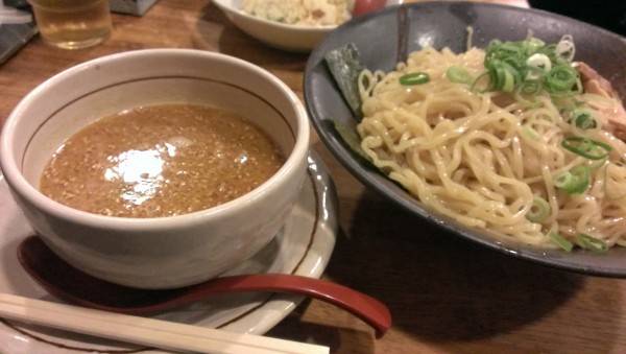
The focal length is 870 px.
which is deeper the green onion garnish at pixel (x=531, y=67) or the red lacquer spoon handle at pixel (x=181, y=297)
The more distant is the green onion garnish.
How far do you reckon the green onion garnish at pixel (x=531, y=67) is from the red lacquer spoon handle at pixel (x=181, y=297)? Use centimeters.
I'd say 26.6 cm.
